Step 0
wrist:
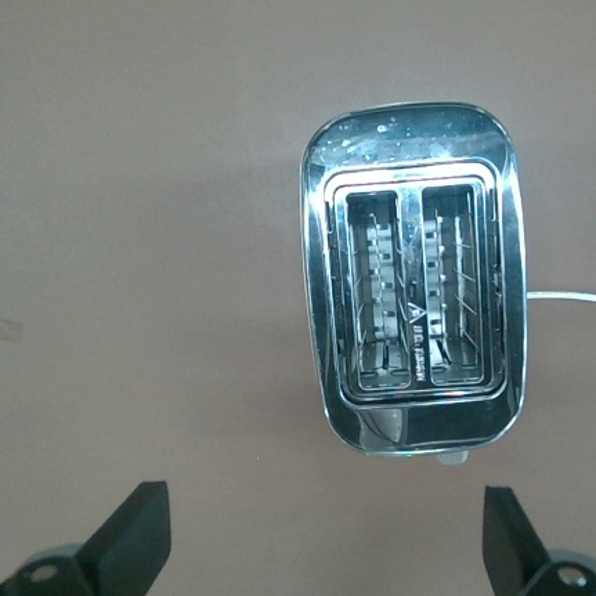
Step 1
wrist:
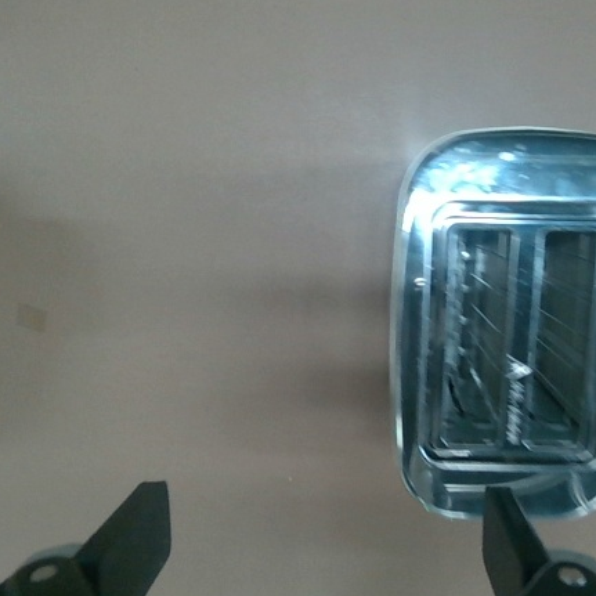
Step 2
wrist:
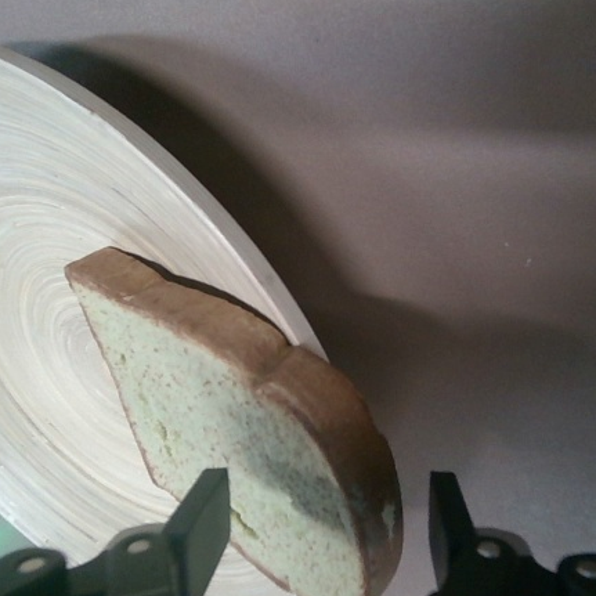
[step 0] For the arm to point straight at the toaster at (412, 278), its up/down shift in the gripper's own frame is 0.052 m up.
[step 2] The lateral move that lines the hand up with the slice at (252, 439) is 0.023 m to the left.
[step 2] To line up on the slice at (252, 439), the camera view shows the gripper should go up.
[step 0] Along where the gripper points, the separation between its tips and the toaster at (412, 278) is 0.216 m.
